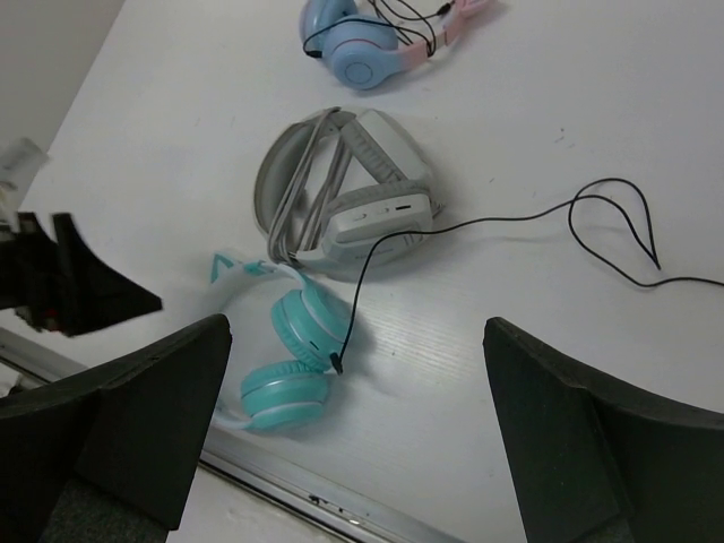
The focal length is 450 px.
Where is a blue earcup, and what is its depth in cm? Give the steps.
Pixel: (358, 50)
Edge pixels: (330, 68), (394, 32)
Size in the image = sqrt((394 - 330)**2 + (68 - 32)**2) = 73 px
True size ~ 8.5 cm
Depth = focal length * true size / size in the image = 450 * 8.5 / 73 = 52.4 cm
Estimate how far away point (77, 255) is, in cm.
35.5
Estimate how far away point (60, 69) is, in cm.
74.5
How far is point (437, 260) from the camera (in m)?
0.466
